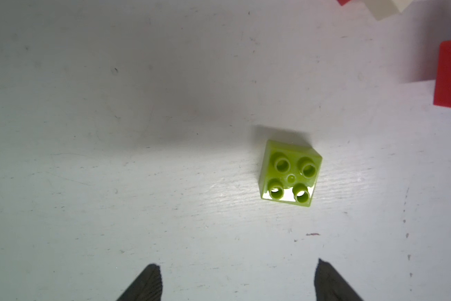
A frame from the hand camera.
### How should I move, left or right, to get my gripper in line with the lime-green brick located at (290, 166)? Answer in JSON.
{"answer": "right"}

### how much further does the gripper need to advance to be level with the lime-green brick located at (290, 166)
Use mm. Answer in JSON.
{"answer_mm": 54}

